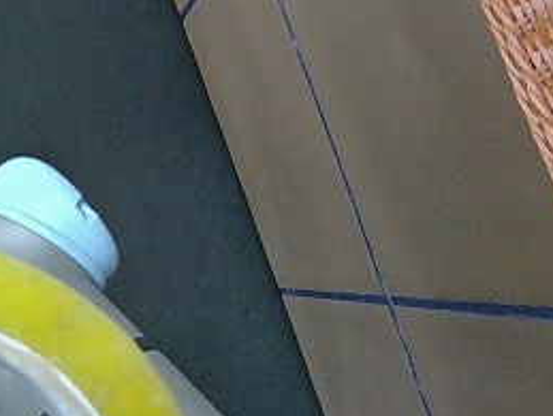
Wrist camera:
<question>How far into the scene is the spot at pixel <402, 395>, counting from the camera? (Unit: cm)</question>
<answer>approximately 105.7 cm</answer>
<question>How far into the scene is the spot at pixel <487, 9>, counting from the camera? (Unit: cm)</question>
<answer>approximately 51.0 cm</answer>
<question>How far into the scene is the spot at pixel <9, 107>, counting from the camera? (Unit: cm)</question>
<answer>approximately 131.8 cm</answer>
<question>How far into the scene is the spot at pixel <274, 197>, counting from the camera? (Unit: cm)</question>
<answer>approximately 124.8 cm</answer>
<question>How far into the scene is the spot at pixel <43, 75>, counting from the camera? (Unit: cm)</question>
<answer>approximately 133.1 cm</answer>
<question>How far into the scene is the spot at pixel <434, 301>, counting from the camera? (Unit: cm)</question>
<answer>approximately 88.9 cm</answer>
